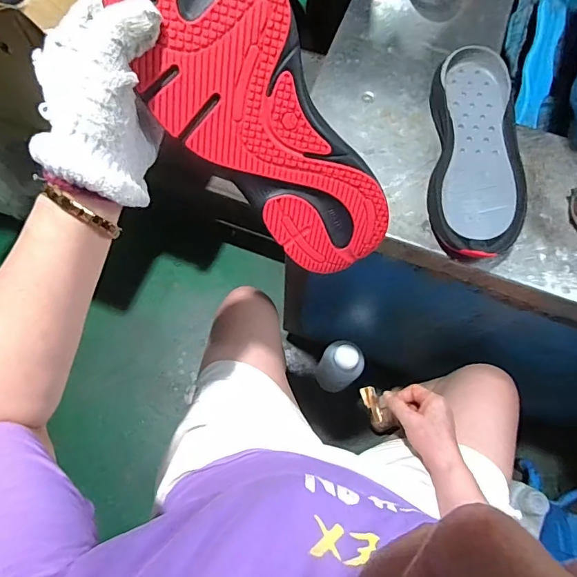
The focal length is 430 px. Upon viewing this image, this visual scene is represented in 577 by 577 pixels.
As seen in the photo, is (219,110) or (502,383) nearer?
(219,110)

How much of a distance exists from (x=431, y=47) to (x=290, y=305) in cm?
52.5

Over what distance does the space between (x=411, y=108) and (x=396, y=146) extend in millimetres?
69

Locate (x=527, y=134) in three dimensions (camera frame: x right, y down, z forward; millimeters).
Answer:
(325, -208, 580)

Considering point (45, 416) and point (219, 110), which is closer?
point (219, 110)

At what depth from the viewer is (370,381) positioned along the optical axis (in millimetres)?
1155

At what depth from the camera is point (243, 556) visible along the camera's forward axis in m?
0.248

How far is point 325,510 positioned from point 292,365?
847mm

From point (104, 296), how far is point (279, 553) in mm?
1056

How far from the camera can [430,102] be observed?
592 mm

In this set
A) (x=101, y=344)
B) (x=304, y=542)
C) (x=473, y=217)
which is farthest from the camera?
(x=101, y=344)

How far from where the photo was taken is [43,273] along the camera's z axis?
280 millimetres

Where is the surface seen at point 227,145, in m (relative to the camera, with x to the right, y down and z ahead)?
(-0.044, -0.104, 0.309)

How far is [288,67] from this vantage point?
29.4 centimetres

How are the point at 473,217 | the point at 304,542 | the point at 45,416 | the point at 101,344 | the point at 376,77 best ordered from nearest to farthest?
the point at 304,542 → the point at 45,416 → the point at 473,217 → the point at 376,77 → the point at 101,344

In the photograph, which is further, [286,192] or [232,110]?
[286,192]

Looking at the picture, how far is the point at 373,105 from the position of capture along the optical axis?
1.936ft

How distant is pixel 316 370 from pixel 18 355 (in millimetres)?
937

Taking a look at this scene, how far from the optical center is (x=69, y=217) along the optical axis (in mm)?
279

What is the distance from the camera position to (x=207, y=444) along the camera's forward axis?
0.520 metres

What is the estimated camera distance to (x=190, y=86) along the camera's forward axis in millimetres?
286

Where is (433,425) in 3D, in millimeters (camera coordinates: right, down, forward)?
(180, 170, 529)

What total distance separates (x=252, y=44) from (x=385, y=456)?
506mm
